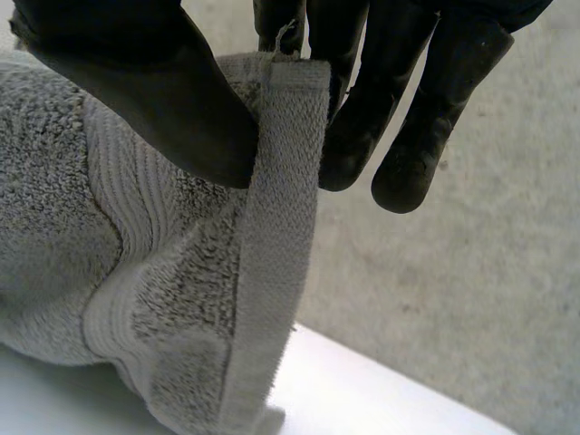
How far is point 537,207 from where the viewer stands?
543 millimetres

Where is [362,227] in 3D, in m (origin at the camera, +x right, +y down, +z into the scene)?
(0.129, 0.022, 0.614)

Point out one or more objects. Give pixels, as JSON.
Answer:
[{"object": "hem", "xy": [272, 227]}]

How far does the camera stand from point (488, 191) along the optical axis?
561 mm

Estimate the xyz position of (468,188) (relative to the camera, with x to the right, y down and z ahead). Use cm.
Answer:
(29.1, -4.2, 56.8)

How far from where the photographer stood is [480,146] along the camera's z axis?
563 millimetres

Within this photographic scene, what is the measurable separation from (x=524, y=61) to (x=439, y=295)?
1.276ft

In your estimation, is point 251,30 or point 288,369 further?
point 251,30

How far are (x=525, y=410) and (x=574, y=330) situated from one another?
147mm

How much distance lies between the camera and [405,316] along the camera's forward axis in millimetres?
598

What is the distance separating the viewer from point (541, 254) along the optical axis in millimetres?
543

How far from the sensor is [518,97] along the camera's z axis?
0.547 m

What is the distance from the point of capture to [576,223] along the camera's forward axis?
0.530 m

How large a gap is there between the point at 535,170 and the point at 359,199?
0.270 meters

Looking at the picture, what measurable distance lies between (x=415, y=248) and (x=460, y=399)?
0.835ft

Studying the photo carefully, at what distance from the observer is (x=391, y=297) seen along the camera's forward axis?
0.604 m
